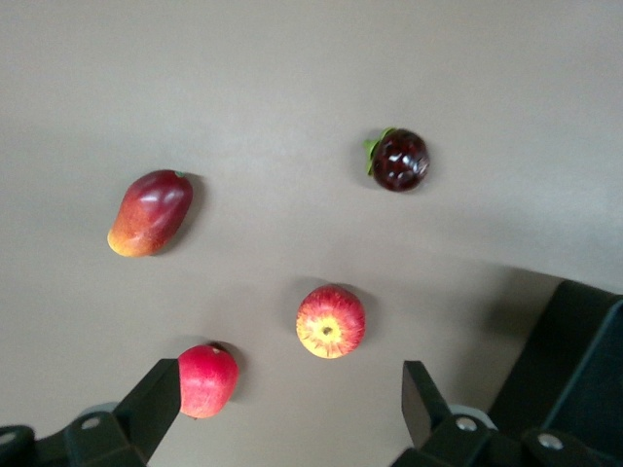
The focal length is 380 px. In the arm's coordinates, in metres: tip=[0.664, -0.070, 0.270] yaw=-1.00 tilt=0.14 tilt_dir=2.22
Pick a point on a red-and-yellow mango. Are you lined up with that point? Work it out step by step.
Red-and-yellow mango: at (150, 211)
Spot straight below the gripper: (340, 267)
Gap right in the image ~ -0.198 m
Gap up in the image ~ 0.070 m
Image right, in the arm's axes = (cos(yaw), sin(yaw)) = (cos(-1.00), sin(-1.00)) = (0.540, -0.841)
Image up, in the arm's axes = (-sin(yaw), cos(yaw)) = (0.841, 0.540)
Move = gap right * image right + gap up * image up = -0.198 * (0.540, -0.841) + 0.070 * (0.841, 0.540) = (-0.048, 0.204) m
Target = tip + move = (0.664, -0.070) + (-0.048, 0.204) = (0.616, 0.134) m
Distance to move = sqrt((-0.048)**2 + 0.204**2) = 0.210 m
Lined up (within 0.02 m)? 0.210 >= 0.02, so no
